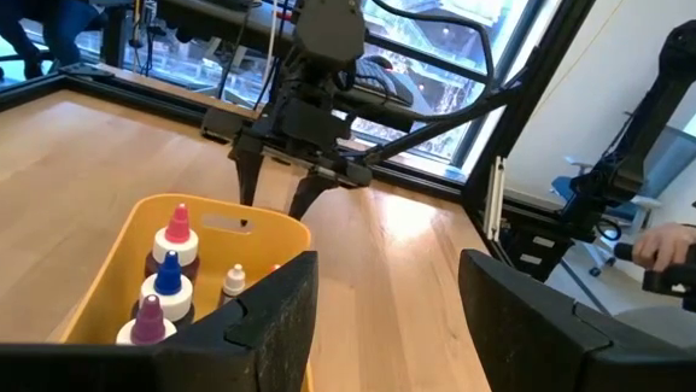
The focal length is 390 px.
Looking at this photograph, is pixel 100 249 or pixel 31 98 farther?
pixel 31 98

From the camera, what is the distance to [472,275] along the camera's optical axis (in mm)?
96

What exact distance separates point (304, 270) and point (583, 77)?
3152 millimetres

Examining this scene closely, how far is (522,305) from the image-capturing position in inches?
2.85

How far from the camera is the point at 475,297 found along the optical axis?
93 mm

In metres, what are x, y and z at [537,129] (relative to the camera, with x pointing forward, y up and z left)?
(2.852, 0.482, -1.379)

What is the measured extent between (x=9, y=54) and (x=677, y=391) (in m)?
3.121

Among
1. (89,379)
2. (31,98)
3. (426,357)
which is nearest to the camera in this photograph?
(89,379)

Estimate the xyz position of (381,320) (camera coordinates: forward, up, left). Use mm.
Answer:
(392, -125, -34)

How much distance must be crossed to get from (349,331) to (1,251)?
11.69 inches

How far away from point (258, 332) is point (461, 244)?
1.857 ft

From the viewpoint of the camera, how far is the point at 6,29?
200.7 centimetres

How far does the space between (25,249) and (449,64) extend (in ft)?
10.785

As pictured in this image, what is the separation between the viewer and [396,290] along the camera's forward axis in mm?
443

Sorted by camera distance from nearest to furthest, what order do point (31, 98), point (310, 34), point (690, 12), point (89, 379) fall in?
point (89, 379)
point (310, 34)
point (31, 98)
point (690, 12)

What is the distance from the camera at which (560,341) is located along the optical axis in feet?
0.204

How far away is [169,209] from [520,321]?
0.303 meters

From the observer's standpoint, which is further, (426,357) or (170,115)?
(170,115)

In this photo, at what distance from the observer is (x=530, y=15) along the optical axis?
304.3 cm

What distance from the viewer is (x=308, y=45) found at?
327mm

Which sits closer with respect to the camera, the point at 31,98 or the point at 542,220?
the point at 31,98

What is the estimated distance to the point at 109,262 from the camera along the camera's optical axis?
23.9 centimetres

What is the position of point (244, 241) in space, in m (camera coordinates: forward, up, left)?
(0.355, -0.042, 0.095)
